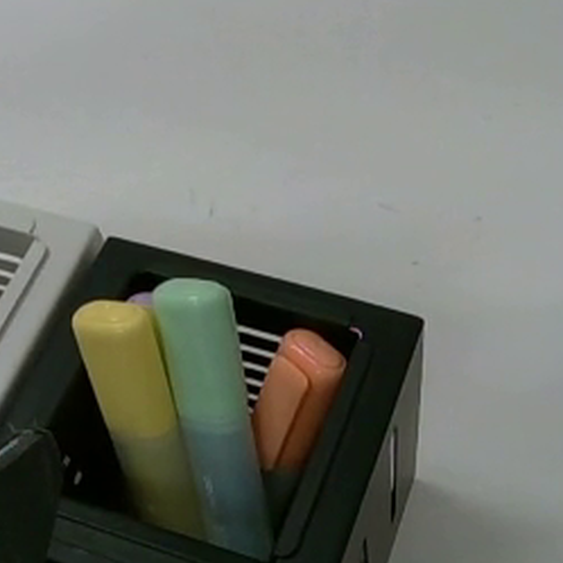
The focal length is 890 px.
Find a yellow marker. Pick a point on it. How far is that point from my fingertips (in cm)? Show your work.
Where the fingertips would meet: pixel (315, 453), depth ≈ 14.9 cm
Yellow marker: pixel (114, 333), depth ≈ 24.7 cm
Forward = object depth − fingertip depth = 24.7 − 14.9 = 9.8 cm
Right of the fingertips ≈ -5.6 cm
Down from the fingertips ≈ -1.9 cm
Total distance = √(forward² + right² + down²) = √(9.8² + (-5.6)² + (-1.9)²) = 11.4 cm
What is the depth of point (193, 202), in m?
0.460
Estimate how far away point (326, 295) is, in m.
0.270
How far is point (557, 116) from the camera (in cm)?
47.3
